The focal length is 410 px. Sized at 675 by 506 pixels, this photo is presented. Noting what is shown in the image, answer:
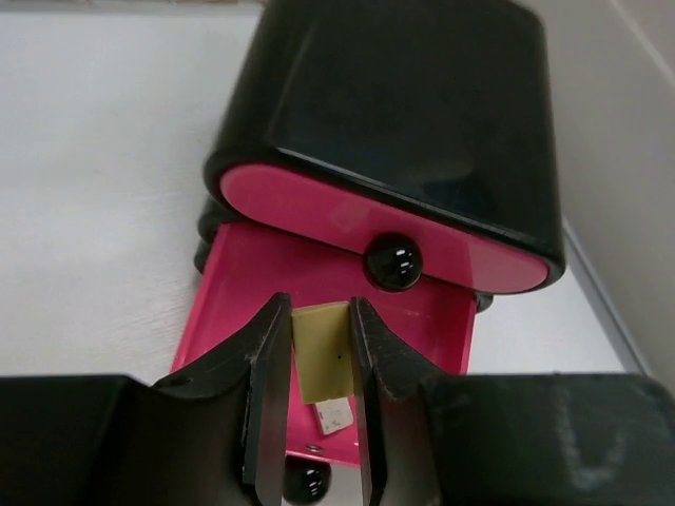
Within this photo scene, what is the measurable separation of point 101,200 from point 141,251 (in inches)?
1.99

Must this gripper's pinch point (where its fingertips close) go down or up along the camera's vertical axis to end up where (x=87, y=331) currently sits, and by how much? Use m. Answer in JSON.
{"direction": "down", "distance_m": 0.033}

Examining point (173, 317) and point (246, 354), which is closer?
point (246, 354)

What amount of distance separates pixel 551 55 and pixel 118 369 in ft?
1.864

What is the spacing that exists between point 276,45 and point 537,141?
5.72 inches

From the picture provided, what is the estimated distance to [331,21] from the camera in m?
0.204

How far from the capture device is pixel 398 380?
0.243 feet

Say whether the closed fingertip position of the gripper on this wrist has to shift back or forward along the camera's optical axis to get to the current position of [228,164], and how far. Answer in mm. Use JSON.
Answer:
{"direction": "forward", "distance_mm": 26}

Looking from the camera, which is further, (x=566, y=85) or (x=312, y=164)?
(x=566, y=85)

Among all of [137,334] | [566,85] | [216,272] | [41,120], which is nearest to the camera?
[216,272]

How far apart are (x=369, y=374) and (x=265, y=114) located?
0.134 meters

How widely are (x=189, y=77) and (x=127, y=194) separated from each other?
13.5 cm

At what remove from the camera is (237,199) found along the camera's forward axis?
0.195 meters

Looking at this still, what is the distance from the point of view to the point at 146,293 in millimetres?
301

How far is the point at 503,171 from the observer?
20.6cm

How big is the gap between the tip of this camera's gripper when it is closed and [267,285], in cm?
11.7

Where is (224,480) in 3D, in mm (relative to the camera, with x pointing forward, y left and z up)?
(67, 19, -36)

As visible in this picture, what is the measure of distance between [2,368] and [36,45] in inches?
10.36

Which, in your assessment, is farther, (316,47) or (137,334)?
(137,334)

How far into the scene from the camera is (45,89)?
1.080 feet

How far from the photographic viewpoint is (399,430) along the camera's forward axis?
0.052m

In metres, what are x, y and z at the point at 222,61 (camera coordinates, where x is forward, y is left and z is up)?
(0.401, 0.116, 0.193)

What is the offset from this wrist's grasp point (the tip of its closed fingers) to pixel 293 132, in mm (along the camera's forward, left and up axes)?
(27, 14, 70)

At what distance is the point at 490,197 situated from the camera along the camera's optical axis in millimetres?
198

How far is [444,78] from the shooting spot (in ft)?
0.711

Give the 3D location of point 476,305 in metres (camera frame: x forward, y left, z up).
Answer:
(0.270, -0.089, -0.030)

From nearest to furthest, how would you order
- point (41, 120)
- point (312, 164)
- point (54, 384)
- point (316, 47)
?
point (54, 384)
point (312, 164)
point (316, 47)
point (41, 120)
